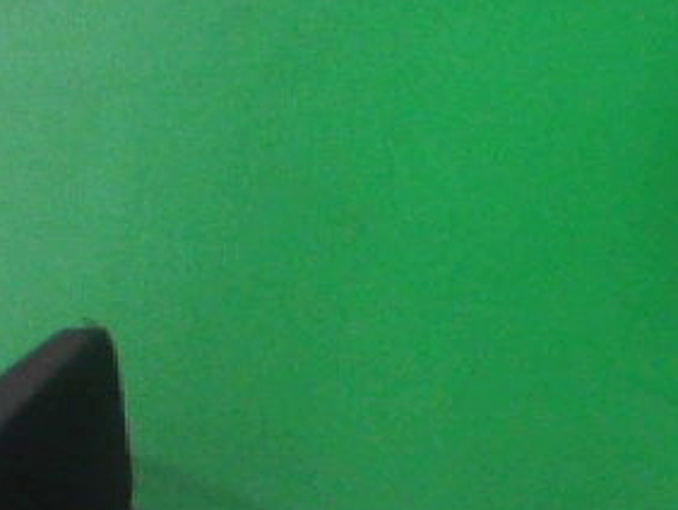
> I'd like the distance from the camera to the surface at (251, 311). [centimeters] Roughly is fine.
Around 32cm.
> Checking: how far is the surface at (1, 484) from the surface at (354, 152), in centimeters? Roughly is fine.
Around 21cm.
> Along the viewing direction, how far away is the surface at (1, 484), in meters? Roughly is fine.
Around 0.10m.
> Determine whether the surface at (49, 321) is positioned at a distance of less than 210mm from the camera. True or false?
False.
